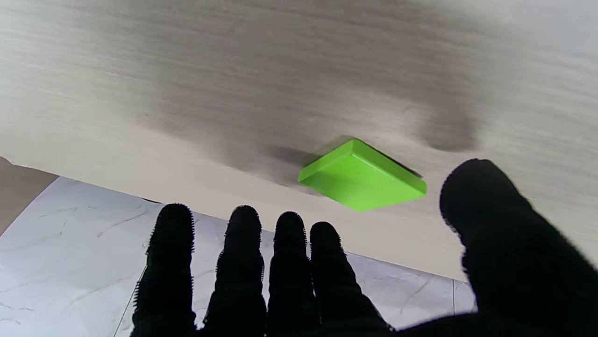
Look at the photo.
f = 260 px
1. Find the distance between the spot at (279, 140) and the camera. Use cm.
12.9 cm
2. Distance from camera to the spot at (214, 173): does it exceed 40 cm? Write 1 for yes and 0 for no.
0
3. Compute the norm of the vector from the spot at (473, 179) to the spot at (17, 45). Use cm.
18.3 cm
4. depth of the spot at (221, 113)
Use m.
0.120 m
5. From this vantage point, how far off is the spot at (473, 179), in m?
0.073 m
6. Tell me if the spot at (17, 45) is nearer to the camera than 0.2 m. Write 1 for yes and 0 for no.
1
